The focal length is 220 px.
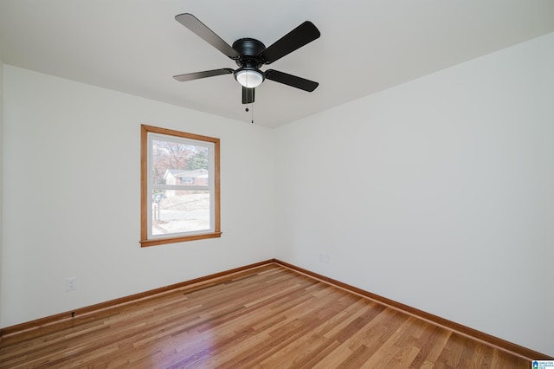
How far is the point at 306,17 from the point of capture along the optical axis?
1.59m

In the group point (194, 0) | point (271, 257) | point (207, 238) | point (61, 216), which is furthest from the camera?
point (271, 257)

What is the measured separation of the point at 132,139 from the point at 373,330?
3.45 meters

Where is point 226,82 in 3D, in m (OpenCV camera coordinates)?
(-0.57, -1.14, 2.50)

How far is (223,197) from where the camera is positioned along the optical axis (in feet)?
11.9

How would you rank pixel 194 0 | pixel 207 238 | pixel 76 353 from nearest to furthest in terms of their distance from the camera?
pixel 194 0, pixel 76 353, pixel 207 238

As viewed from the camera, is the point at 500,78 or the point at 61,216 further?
the point at 61,216

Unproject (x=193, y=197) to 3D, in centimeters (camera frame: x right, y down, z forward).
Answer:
(-127, 20, 338)

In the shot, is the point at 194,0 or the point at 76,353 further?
the point at 76,353

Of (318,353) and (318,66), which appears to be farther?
(318,66)

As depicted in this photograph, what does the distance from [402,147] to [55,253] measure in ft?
12.9

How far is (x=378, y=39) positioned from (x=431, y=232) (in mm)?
1916

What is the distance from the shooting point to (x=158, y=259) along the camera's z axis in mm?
2949

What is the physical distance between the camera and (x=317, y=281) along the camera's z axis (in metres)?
3.35

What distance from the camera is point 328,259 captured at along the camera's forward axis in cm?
329

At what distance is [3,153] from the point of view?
211cm

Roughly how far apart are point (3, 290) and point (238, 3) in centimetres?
323

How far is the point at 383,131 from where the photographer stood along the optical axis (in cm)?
271

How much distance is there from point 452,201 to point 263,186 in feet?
9.13

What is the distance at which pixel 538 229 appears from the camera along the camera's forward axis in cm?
177

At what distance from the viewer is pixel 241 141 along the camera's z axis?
3.86m

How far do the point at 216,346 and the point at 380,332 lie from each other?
1.53m

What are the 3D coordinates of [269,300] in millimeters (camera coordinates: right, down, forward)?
(-91, 1432, 2758)
